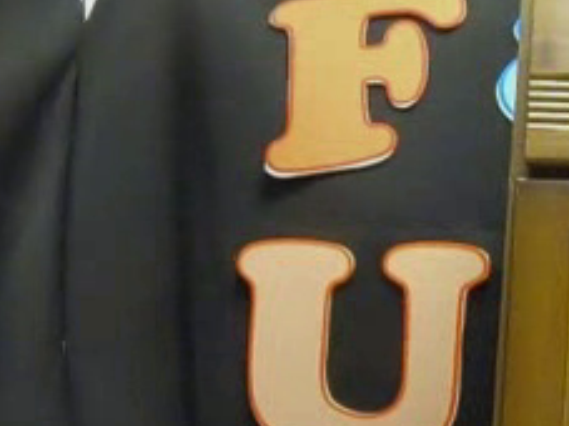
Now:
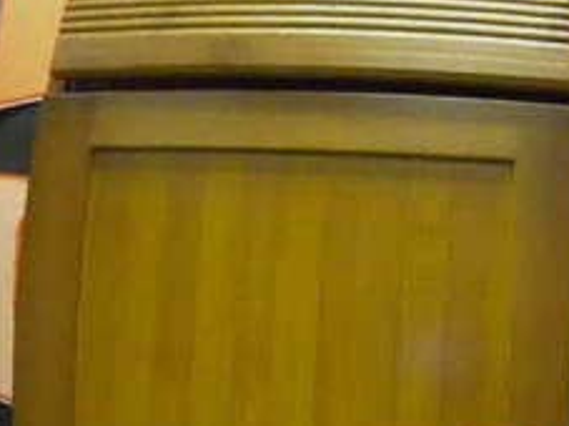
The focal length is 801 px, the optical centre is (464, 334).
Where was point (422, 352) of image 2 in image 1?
out of view
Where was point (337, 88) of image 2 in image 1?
out of view
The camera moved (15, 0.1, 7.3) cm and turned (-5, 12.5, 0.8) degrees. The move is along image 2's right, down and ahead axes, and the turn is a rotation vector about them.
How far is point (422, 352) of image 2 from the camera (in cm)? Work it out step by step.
Same point in image 1: out of view, so can't triangulate
Depth by eye ≈ 38.0 cm
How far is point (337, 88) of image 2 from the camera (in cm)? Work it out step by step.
Same point in image 1: out of view, so can't triangulate
Depth by eye ≈ 38.1 cm
